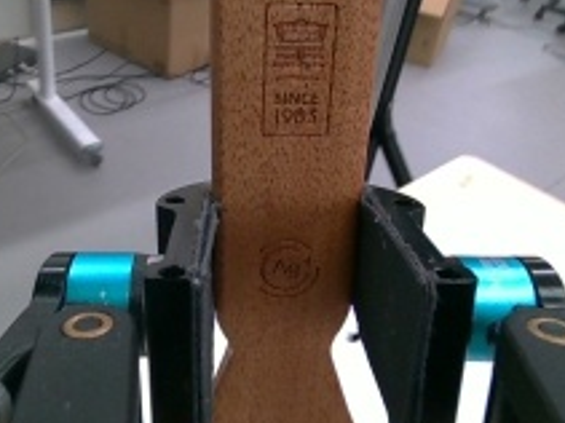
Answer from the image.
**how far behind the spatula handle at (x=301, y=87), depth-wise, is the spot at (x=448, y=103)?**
8 feet

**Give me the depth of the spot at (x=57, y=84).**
7 feet

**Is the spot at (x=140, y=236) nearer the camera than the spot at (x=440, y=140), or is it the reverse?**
The spot at (x=140, y=236)

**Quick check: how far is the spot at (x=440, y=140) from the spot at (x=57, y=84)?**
5 feet

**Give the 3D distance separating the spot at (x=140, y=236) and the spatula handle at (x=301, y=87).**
5 feet

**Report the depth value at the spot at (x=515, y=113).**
9 feet

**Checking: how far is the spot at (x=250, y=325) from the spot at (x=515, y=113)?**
9 feet

